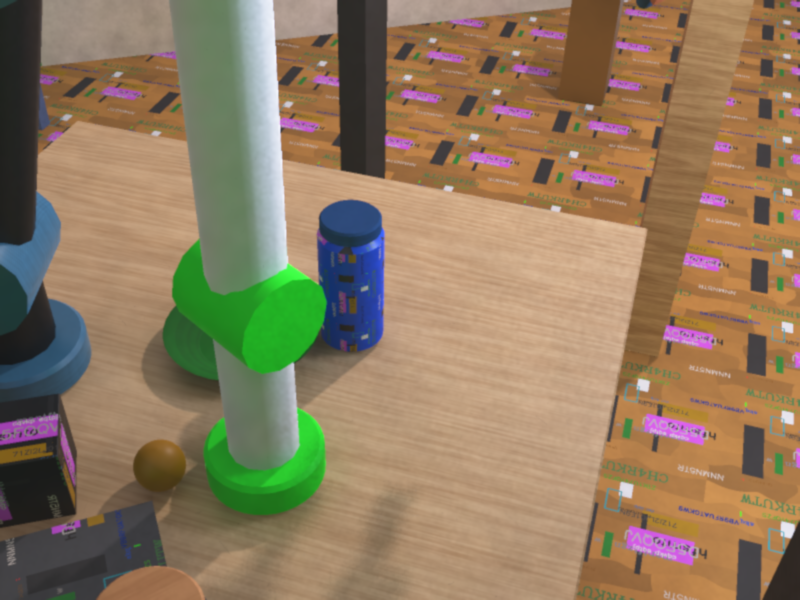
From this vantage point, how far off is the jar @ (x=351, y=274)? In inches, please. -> Approximately 34 inches.
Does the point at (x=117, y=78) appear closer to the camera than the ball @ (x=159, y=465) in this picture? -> nope
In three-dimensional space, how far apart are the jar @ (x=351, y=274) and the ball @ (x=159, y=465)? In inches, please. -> They're about 9 inches apart.
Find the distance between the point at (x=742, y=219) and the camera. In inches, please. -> Looks like 99 inches.
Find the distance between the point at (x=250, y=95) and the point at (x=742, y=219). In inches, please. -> Roughly 87 inches in a straight line.
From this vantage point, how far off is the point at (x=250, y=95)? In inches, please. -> Close to 22 inches.
